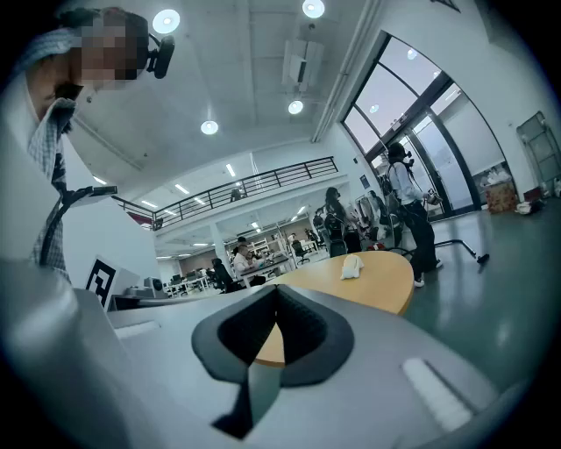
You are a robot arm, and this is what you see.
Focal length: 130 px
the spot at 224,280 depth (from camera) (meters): 2.22
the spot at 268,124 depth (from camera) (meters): 4.11
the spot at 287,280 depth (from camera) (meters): 0.89
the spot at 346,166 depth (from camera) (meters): 4.21
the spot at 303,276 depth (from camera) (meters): 0.84
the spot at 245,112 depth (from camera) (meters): 3.38
